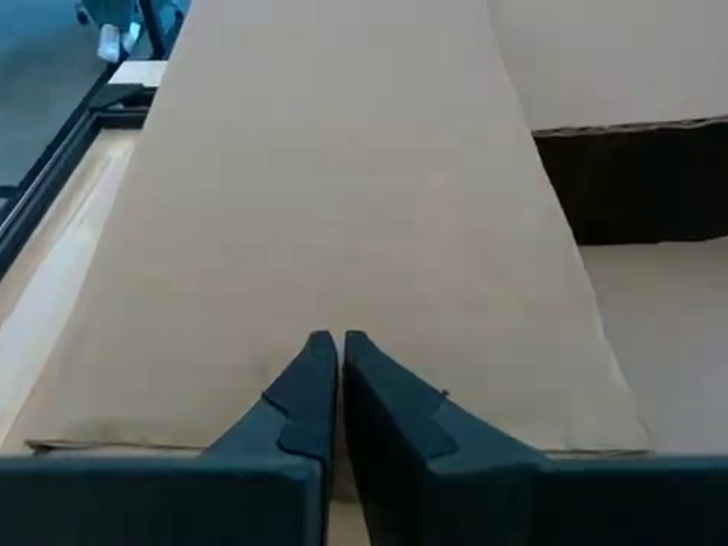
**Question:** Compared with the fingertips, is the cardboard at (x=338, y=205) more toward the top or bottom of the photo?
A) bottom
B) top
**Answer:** B)

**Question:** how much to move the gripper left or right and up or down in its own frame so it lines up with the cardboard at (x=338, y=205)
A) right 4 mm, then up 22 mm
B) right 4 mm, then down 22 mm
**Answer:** A)

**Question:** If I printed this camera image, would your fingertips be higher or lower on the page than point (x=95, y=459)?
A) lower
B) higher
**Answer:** B)

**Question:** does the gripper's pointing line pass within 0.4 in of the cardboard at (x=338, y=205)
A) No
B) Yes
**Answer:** A)

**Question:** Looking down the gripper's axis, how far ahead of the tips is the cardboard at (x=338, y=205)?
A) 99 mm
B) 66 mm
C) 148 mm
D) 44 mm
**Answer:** B)

